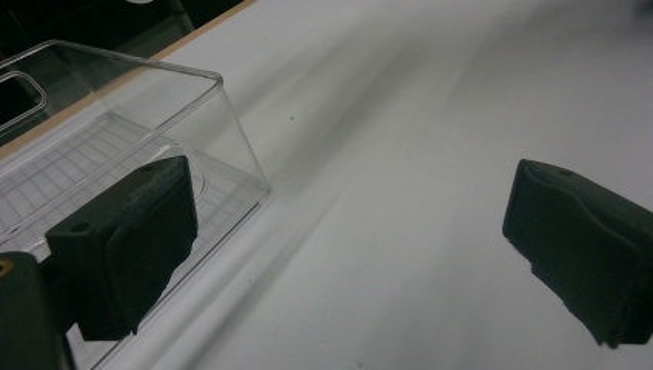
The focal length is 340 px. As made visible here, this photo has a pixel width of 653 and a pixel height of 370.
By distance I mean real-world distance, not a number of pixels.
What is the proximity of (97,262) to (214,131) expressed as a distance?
107mm

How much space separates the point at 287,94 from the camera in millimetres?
294

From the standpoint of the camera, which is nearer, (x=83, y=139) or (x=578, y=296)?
(x=578, y=296)

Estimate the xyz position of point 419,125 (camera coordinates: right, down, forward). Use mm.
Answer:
(63, -40, 225)

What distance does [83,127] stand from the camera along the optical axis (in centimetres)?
33.4

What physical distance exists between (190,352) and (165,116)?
16.3 cm

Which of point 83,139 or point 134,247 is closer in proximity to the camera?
point 134,247

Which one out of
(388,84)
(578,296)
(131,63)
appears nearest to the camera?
(578,296)

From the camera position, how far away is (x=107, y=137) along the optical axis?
30.8cm

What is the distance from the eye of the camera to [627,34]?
0.808 feet

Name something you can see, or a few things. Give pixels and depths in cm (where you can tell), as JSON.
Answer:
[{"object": "clear plastic rectangular box", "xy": [116, 147]}, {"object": "clear rectangular plastic container", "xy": [154, 108]}, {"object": "white table", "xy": [431, 116], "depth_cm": 22.8}]

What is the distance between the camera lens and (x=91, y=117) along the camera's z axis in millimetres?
345

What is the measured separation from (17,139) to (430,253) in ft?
1.33

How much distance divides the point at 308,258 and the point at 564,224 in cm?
12.1

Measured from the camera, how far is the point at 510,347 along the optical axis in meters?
0.12

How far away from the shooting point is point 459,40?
29.2cm

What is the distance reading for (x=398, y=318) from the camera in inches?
5.54

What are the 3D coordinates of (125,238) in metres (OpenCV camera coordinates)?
(-0.040, 0.011, 0.067)
